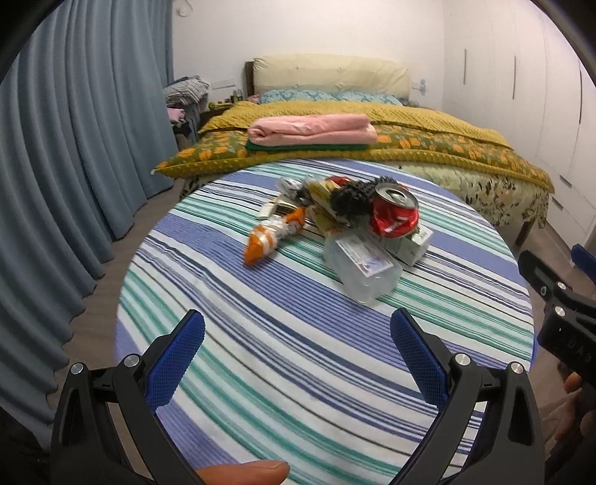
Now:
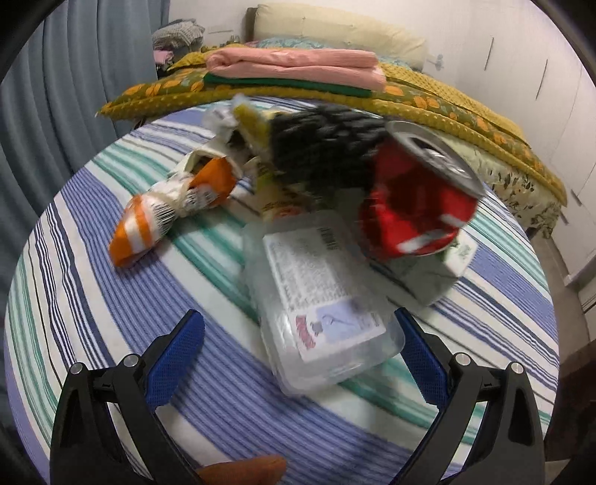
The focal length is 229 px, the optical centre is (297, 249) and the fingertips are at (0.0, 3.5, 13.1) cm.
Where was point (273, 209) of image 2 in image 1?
[330, 230]
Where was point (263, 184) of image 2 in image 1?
[321, 219]
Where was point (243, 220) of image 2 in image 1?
[313, 238]
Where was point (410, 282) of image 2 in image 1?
[400, 255]
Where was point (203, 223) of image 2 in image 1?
[291, 241]
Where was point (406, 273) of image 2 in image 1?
[397, 252]
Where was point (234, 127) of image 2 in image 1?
[298, 189]
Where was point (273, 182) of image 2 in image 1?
[325, 217]
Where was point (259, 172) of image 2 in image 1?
[315, 213]
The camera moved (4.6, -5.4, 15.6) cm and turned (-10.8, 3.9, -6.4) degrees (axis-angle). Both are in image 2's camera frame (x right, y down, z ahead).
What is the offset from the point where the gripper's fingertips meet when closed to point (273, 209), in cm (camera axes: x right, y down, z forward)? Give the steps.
Same point in image 1: (330, 230)
Lens distortion: small
With the camera's turn undone = (330, 230) rotated by (10.8, -3.9, 6.4) degrees = (319, 189)
Shift in x = 319 - 273 = 46 px
Pixels from centre = 319 - 297 = 22 px
Depth = (focal length * move right - pixels from centre * move ahead) / shift = (229 * 4.6 - 22 * 15.6) / 46 = (1053.4 - 343.2) / 46 = 710.2 / 46 = 15.4 cm
Right of the camera = (x - centre x) * depth / focal length = (273 - 297) * 15.4 / 229 = -1.6 cm
Down from the camera = (y - centre y) * depth / focal length = (209 - 249) * 15.4 / 229 = -2.7 cm
From the fingertips = (right, down, depth) - fingertips = (-1.6, -2.7, 15.4) - (0.0, 3.5, 13.1) = (-1.6, -6.2, 2.3) cm
Between the fingers? no
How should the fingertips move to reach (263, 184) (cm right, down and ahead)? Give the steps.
Same point in image 1: (321, 219)
Lens distortion: small
With the camera's turn undone = (321, 219) rotated by (10.8, -3.9, 6.4) degrees = (312, 176)
Shift in x = 312 - 263 = 49 px
Pixels from centre = 312 - 297 = 15 px
Depth = (focal length * move right - pixels from centre * move ahead) / shift = (229 * 4.6 - 15 * 15.6) / 49 = (1053.4 - 234) / 49 = 819.4 / 49 = 16.7 cm
Right of the camera ≈ -2.5 cm
Down from the camera ≈ -4.9 cm
From the fingertips = (right, down, depth) - fingertips = (-2.5, -4.9, 16.7) - (0.0, 3.5, 13.1) = (-2.5, -8.4, 3.6) cm
Between the fingers? no
